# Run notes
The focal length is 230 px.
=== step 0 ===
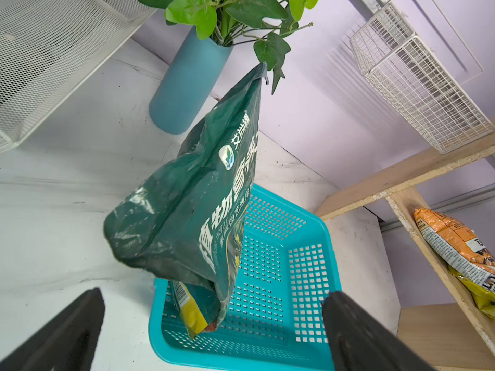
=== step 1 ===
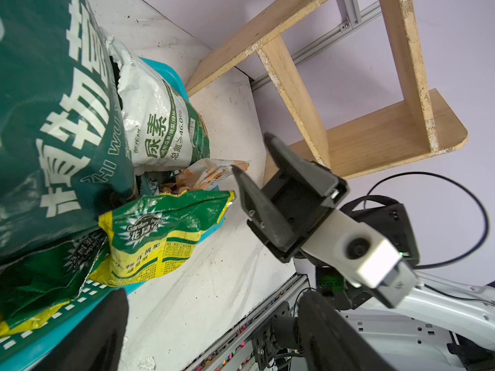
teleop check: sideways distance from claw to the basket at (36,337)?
left by 5.3in
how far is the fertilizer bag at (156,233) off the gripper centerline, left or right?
left by 1.8in
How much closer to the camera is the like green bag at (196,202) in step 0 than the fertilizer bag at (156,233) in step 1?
1.3in
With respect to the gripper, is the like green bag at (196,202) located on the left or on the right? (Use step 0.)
left
